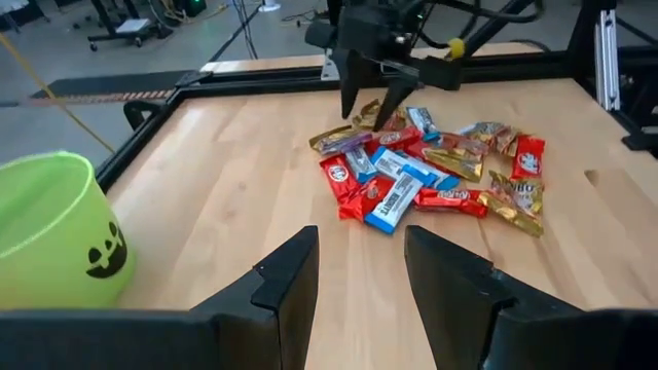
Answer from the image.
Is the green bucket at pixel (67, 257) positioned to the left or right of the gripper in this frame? left
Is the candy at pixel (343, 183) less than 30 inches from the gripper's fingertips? yes
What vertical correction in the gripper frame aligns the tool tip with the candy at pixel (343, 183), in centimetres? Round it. 8 centimetres down
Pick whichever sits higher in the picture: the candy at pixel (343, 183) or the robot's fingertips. the candy at pixel (343, 183)
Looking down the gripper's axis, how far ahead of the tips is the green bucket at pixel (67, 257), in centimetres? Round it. 14 centimetres
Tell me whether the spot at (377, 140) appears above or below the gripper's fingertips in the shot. above
